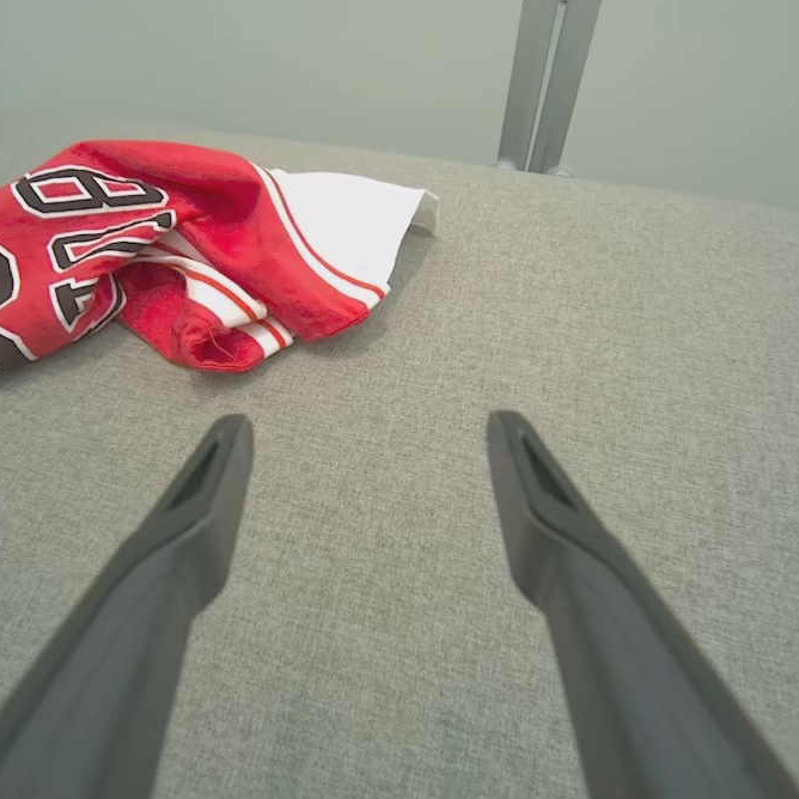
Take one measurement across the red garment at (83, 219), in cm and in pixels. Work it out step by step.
Actual size ≈ 9.4 cm
Edges: (83, 142), (85, 335)
Size in pixels = √((85 - 83)² + (335 - 142)²) = 193 px
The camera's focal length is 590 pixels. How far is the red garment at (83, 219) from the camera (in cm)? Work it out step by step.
Depth = focal length × actual size / size in pixels = 590 × 9.4 / 193 = 28.7 cm
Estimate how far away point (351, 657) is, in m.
0.195
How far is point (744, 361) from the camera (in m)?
0.279
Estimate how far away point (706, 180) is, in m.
0.668
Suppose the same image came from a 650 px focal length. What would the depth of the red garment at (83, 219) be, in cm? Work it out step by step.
Depth = focal length × actual size / size in pixels = 650 × 9.4 / 193 = 31.7 cm
